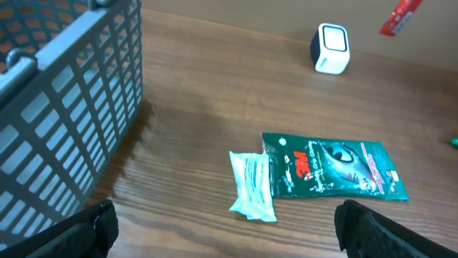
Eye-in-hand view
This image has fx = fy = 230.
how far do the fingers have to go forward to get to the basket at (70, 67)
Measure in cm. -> approximately 14.9cm
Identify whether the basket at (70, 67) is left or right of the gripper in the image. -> left
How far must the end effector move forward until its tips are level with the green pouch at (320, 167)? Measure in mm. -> approximately 314mm
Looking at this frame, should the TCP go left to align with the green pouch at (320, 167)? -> no
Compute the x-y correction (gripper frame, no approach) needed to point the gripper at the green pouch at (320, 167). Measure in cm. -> right: 18.2cm / down: 20.0cm
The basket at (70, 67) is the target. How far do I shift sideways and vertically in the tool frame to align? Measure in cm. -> left: 14.9cm / up: 3.0cm
